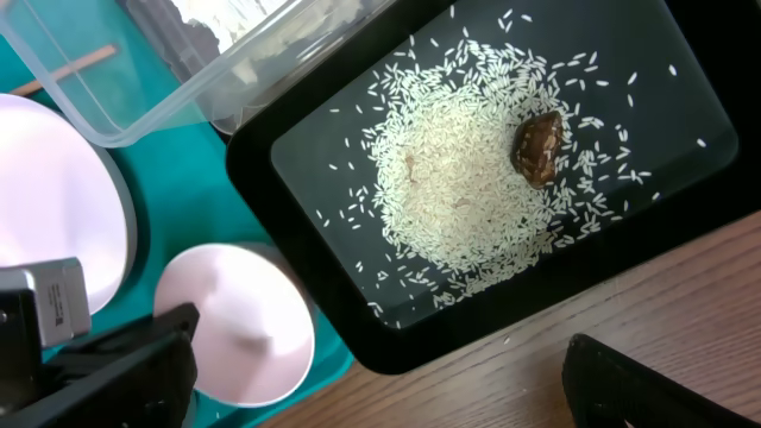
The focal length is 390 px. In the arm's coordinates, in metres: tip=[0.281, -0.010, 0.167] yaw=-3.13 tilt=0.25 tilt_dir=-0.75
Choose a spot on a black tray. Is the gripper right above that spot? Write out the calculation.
Black tray: pixel (715, 201)
Spot straight below the gripper: (423, 201)
Offset right in the image ≈ 0.161 m
Offset up in the image ≈ 0.011 m
Image right, in the arm's axes = (cos(yaw), sin(yaw)) = (cos(-3.13), sin(-3.13)) = (-1.000, -0.012)
Image up, in the arm's axes = (-sin(yaw), cos(yaw)) = (0.012, -1.000)
Move = offset right * image right + offset up * image up = 0.161 * (-1.000, -0.012) + 0.011 * (0.012, -1.000) = (-0.161, -0.013) m
Target = tip + move = (0.281, -0.010) + (-0.161, -0.013) = (0.120, -0.023) m
Length of the move = sqrt((-0.161)^2 + (-0.013)^2) = 0.162 m
Lined up (within 0.02 m)? 0.162 >= 0.02, so no
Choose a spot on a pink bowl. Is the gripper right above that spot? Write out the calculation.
Pink bowl: pixel (255, 332)
Spot straight below the gripper: (423, 201)
Offset right in the image ≈ -0.128 m
Offset up in the image ≈ -0.112 m
Image right, in the arm's axes = (cos(yaw), sin(yaw)) = (cos(-3.13), sin(-3.13)) = (-1.000, -0.012)
Image up, in the arm's axes = (-sin(yaw), cos(yaw)) = (0.012, -1.000)
Move = offset right * image right + offset up * image up = -0.128 * (-1.000, -0.012) + (-0.112) * (0.012, -1.000) = (0.127, 0.114) m
Target = tip + move = (0.281, -0.010) + (0.127, 0.114) = (0.408, 0.104) m
Length of the move = sqrt(0.127^2 + 0.114^2) = 0.171 m
Lined up (within 0.02 m)? 0.171 >= 0.02, so no
